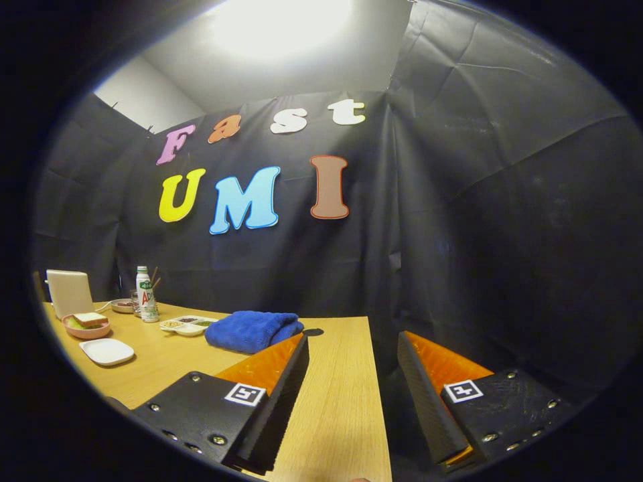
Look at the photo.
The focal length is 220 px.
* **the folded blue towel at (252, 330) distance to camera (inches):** 16
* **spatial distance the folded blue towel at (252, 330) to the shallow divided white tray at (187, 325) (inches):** 10
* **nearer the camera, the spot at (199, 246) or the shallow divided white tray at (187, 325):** shallow divided white tray at (187, 325)
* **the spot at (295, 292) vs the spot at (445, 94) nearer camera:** spot at (445, 94)
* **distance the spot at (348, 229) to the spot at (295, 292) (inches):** 13
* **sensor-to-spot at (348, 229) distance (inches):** 33
